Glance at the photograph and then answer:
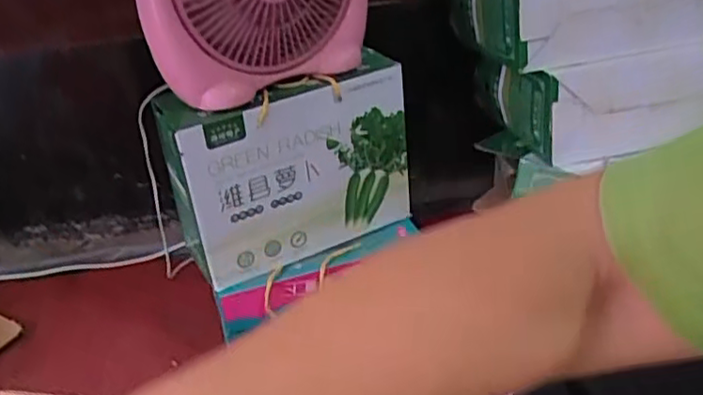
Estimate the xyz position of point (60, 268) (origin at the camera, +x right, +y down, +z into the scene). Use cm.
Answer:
(-55.3, 13.5, 126.2)

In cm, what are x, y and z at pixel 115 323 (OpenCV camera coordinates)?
(-39.4, 21.1, 110.8)

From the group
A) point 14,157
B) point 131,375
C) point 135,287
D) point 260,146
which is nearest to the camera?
point 260,146

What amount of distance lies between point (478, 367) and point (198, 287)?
884 millimetres

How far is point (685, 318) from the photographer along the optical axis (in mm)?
233

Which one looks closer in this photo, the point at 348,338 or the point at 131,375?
the point at 348,338

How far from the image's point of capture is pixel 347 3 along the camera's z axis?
3.097 ft

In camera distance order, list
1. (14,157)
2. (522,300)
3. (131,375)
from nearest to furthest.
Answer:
(522,300)
(131,375)
(14,157)

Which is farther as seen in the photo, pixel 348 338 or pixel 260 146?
pixel 260 146

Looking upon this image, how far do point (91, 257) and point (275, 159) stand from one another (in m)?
0.569

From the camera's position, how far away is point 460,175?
133.6 centimetres

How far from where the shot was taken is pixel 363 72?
3.273 ft

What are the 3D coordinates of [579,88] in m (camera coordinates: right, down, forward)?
(0.322, -0.154, 0.940)

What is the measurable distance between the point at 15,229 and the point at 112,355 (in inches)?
16.02

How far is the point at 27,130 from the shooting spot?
1259mm

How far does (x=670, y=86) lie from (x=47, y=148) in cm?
108.9

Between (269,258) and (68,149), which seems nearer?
(269,258)

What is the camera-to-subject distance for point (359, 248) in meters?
1.043

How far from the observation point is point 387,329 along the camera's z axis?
251 millimetres

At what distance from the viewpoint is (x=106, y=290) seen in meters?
1.161

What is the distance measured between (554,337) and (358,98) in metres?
0.758

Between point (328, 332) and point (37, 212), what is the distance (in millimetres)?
1213

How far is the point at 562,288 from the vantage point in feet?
0.797
